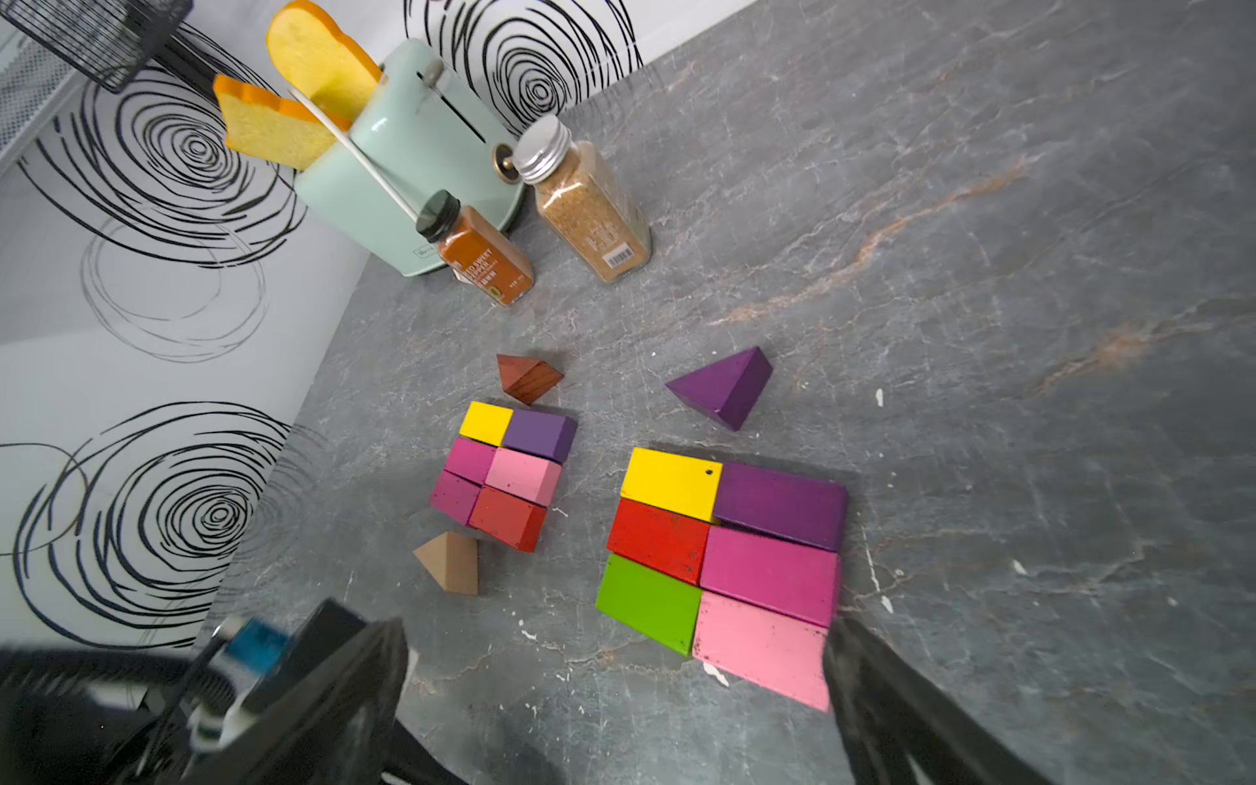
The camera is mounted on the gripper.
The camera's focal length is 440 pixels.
The pink brick near <752, 642> lies at roughly 198 millimeters from the camera.
The longest measurement of the purple brick near <782, 505> is around 60 millimeters.
The direct distance between the purple brick near <782, 505> and the pink brick near <752, 642> works out to 59 millimeters.
